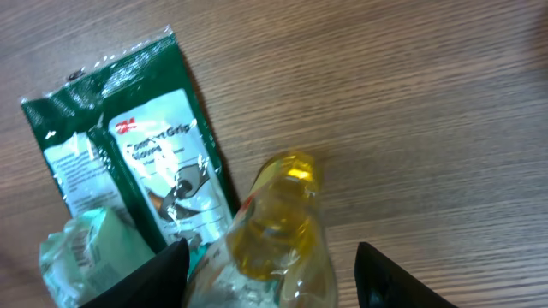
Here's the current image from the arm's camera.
the green glove package located at (151,158) lateral position vs fingertips - Left: 9 cm.
the green glove package located at (151,158) range from camera - 20 cm.
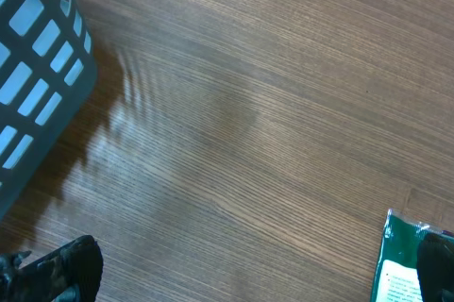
the packet located at (395,268) lateral position vs fingertips - Right: 12 cm.
the basket located at (6,115) range from camera - 19 cm.
